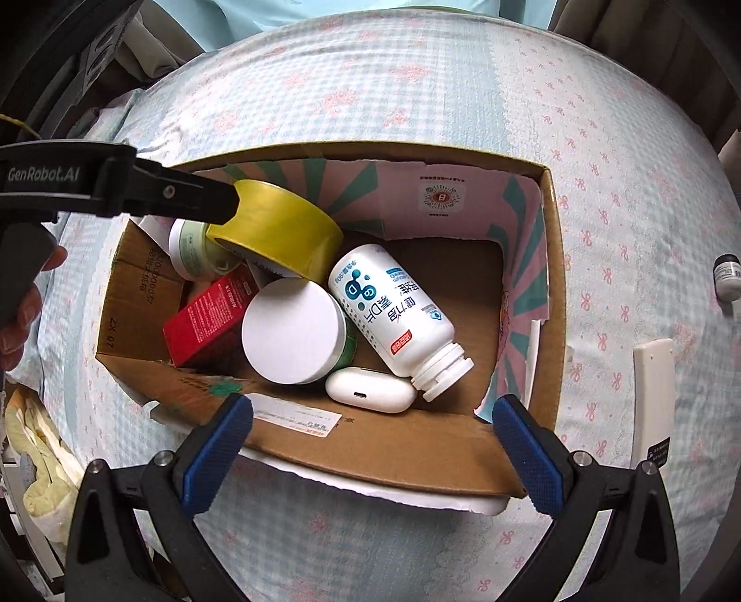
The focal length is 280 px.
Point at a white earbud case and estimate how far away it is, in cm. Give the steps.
Pixel: (371, 389)
Edges: (326, 379), (414, 401)
Apparent span = sqrt((414 - 326)^2 + (401 - 379)^2) = 91 px
Physical span ≈ 5.7 cm
Distance from the camera = focal length * physical span / apparent span = 280 * 5.7 / 91 = 17.5 cm
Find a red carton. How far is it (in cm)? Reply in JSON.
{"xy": [213, 315], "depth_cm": 19.9}
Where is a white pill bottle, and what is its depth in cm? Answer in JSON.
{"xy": [394, 320], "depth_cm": 16.5}
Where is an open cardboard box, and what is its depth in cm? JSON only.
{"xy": [554, 297], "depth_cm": 10.8}
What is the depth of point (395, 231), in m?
0.21
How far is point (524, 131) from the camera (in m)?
0.22
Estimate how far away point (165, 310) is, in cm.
22.6
